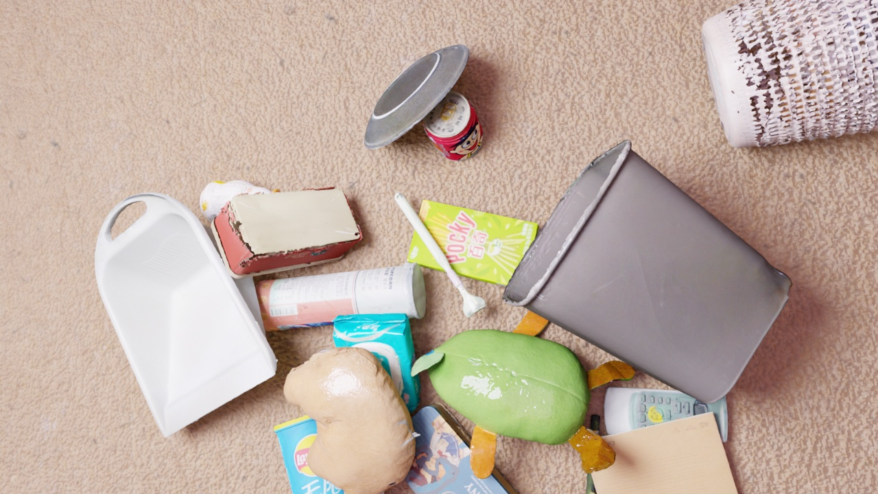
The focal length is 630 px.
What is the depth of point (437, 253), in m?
0.78
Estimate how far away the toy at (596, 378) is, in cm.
73.6
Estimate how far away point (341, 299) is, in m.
0.78
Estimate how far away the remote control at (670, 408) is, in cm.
73.2
